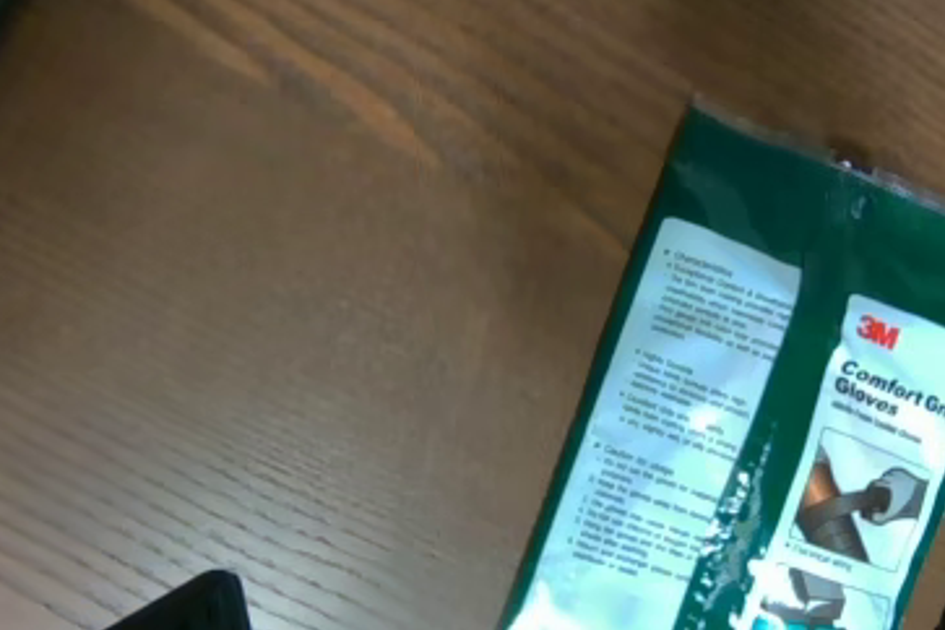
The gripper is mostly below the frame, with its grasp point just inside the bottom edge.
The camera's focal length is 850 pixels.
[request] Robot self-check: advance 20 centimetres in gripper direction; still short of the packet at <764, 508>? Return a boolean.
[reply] False
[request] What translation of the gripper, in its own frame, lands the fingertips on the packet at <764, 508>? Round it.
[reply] Right: 6 centimetres, down: 11 centimetres, forward: 15 centimetres
